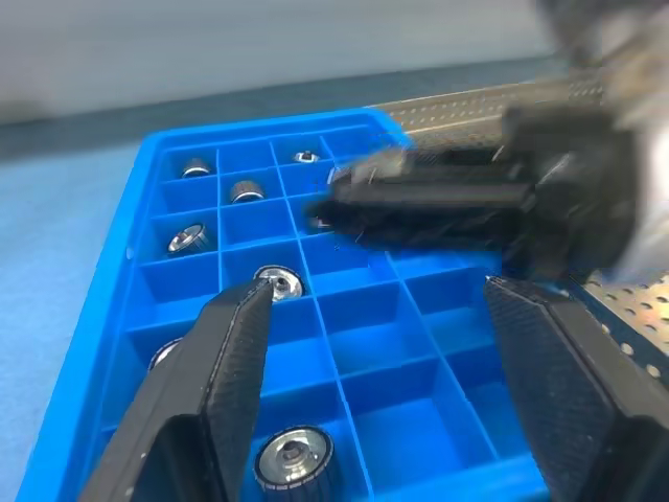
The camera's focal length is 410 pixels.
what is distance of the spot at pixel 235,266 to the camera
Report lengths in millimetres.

The spot at pixel 235,266 sits about 267 millimetres away.

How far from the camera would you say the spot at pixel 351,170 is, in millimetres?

It's roughly 147 millimetres from the lens.

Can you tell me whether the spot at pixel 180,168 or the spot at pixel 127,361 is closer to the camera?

Pretty sure it's the spot at pixel 127,361.

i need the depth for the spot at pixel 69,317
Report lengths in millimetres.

Maybe 274 millimetres.

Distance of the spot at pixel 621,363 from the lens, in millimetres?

It's about 65 millimetres away.

